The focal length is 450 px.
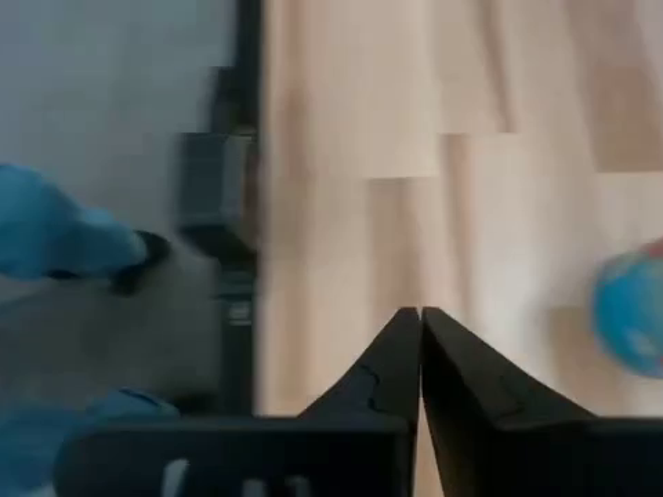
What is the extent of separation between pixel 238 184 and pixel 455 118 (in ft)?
0.434

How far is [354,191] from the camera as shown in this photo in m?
0.239

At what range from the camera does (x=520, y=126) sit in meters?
0.247

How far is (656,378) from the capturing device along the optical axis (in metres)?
0.199

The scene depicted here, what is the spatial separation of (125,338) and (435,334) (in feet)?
2.632

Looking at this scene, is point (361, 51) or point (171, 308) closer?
point (361, 51)

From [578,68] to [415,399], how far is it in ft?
0.887

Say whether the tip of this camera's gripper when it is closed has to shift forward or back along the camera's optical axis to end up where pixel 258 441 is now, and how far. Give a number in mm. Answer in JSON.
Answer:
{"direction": "back", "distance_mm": 72}

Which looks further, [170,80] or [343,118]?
[170,80]

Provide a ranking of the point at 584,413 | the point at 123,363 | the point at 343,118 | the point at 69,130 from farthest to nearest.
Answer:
the point at 69,130, the point at 123,363, the point at 343,118, the point at 584,413

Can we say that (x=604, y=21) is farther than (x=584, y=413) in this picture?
Yes

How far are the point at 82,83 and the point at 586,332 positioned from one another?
1.017 metres

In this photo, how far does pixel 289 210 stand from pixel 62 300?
730 mm

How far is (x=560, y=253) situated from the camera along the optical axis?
22.5 cm

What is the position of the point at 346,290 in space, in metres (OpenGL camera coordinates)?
(0.008, -0.021, -0.224)

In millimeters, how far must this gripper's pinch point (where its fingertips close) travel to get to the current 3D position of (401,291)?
116

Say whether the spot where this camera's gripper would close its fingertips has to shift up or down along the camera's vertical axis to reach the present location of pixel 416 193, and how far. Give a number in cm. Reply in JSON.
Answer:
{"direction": "up", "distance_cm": 4.9}

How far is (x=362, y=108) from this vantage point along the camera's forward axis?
25.3 centimetres

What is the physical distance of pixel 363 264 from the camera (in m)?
0.227

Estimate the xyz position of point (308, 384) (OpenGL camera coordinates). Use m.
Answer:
(-0.010, -0.064, -0.212)

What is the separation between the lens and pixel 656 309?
0.553 ft

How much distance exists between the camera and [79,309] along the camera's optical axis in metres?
0.806

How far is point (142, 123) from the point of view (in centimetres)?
90.4

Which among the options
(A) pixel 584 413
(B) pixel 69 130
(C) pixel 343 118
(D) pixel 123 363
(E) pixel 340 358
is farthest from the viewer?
(B) pixel 69 130

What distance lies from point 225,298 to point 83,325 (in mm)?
692

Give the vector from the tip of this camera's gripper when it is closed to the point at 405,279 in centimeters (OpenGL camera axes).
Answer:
(1.6, 0.4, -11.7)

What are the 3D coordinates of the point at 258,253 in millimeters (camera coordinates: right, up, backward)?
(-35, -2, -230)
